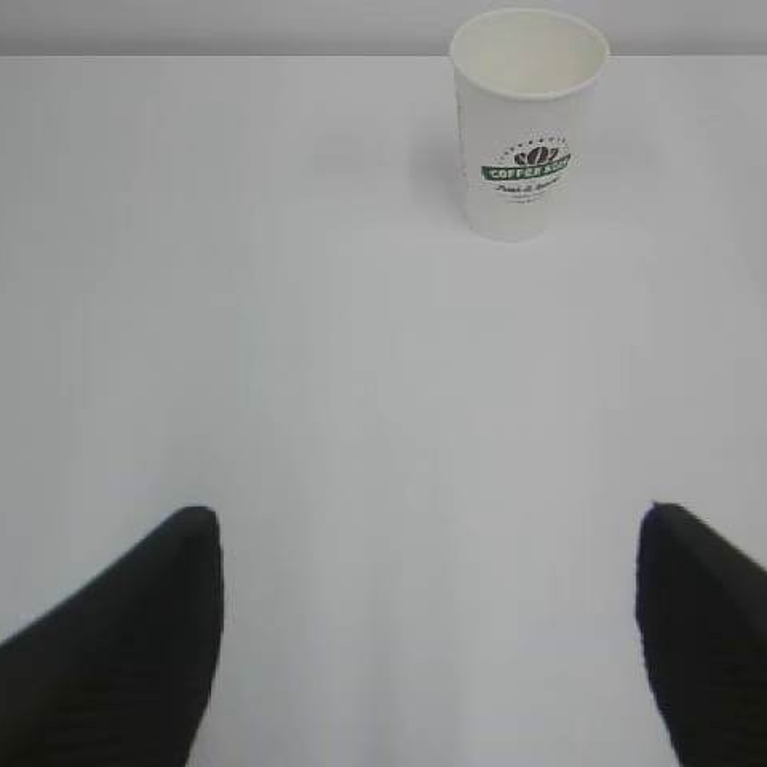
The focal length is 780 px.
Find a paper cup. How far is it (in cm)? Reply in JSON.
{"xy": [526, 119], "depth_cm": 43.6}
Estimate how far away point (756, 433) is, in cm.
42.7
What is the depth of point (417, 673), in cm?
34.3
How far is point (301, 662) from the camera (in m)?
0.345
